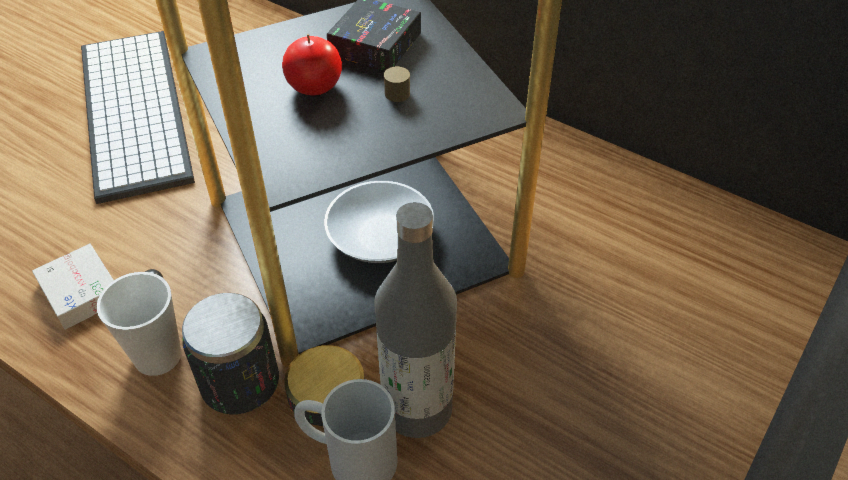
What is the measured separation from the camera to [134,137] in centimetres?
117.8

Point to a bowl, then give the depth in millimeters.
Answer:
(369, 219), 1077 millimeters

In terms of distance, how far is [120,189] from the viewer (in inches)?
43.69

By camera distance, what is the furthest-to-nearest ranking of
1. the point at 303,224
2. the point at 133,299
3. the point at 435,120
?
the point at 303,224
the point at 133,299
the point at 435,120

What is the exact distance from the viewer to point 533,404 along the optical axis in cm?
90.8

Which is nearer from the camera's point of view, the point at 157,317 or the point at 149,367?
the point at 157,317

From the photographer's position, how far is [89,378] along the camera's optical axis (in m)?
0.931

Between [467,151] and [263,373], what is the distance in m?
0.465

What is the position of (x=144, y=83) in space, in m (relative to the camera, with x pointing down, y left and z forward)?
(-0.235, 0.419, 1.256)

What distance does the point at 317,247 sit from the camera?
1051 mm

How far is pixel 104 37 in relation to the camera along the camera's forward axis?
1364mm

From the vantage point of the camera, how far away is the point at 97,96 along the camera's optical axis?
4.053 ft

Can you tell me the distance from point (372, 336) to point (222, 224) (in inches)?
10.58

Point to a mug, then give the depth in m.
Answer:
[356,421], 0.862 m

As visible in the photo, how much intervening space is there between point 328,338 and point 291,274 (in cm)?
10.8

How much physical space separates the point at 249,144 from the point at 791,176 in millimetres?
704

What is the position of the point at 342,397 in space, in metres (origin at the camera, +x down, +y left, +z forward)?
(0.154, 0.080, 0.818)

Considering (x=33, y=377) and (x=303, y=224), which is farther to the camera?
(x=303, y=224)

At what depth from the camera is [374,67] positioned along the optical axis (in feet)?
2.976
